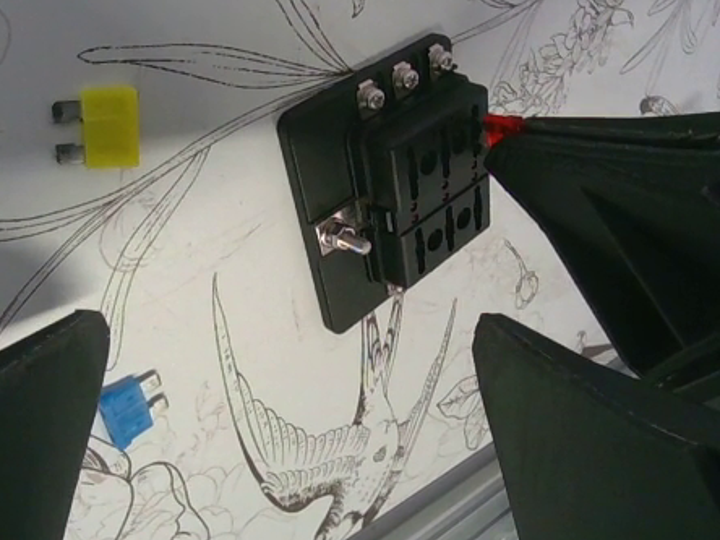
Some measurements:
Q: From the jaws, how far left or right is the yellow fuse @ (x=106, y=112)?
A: Left: 3.7 cm
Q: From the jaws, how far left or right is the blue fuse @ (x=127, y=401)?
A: Left: 4.1 cm
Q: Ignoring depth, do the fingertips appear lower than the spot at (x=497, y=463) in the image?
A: No
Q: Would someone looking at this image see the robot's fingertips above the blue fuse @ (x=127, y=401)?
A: Yes
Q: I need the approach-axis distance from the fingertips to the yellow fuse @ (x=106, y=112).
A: 3.4 cm
